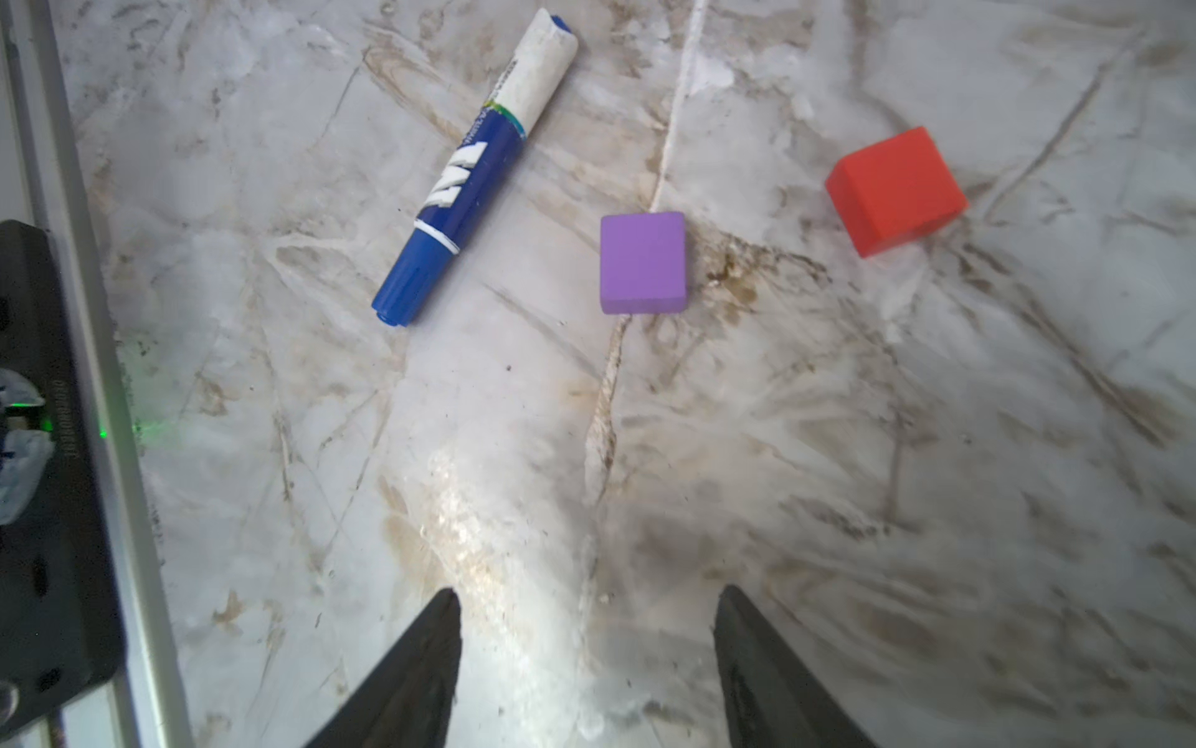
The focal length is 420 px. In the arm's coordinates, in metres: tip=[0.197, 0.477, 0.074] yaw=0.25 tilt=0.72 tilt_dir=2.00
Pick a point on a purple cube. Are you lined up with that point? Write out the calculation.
Purple cube: at (641, 273)
Spot straight below the gripper: (607, 566)
Error right in the picture ≈ 0.015 m
Error up in the picture ≈ 0.090 m
Picture right, in the arm's axes = (cos(yaw), sin(yaw)) = (cos(0.25), sin(0.25)) = (0.969, 0.247)
Picture up, in the arm's axes = (-sin(yaw), cos(yaw)) = (-0.247, 0.969)
Move = error right × picture right + error up × picture up = 0.015 × (0.969, 0.247) + 0.090 × (-0.247, 0.969) = (-0.008, 0.091) m
Target = tip + move = (0.197, 0.477) + (-0.008, 0.091) = (0.189, 0.568) m
Length of the move = √((-0.008)² + 0.091²) = 0.091 m
Lined up (within 0.02 m)? 0.091 ≥ 0.02, so no
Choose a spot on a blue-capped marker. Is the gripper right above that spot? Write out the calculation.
Blue-capped marker: at (479, 162)
Spot straight below the gripper: (607, 566)
Error right in the picture ≈ -0.043 m
Error up in the picture ≈ 0.135 m
Picture right, in the arm's axes = (cos(yaw), sin(yaw)) = (cos(0.25), sin(0.25)) = (0.969, 0.247)
Picture up, in the arm's axes = (-sin(yaw), cos(yaw)) = (-0.247, 0.969)
Move = error right × picture right + error up × picture up = -0.043 × (0.969, 0.247) + 0.135 × (-0.247, 0.969) = (-0.075, 0.120) m
Target = tip + move = (0.197, 0.477) + (-0.075, 0.120) = (0.122, 0.597) m
Length of the move = √((-0.075)² + 0.120²) = 0.142 m
Lined up (within 0.02 m)? 0.142 ≥ 0.02, so no
